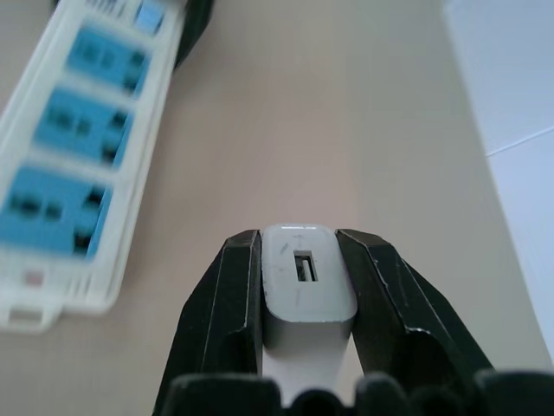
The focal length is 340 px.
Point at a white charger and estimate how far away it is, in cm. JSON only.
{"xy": [299, 278], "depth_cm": 8.4}
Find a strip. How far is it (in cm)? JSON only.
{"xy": [73, 165], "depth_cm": 15.5}
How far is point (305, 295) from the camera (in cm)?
7.8
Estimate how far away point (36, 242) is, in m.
0.139
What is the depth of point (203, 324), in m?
0.061
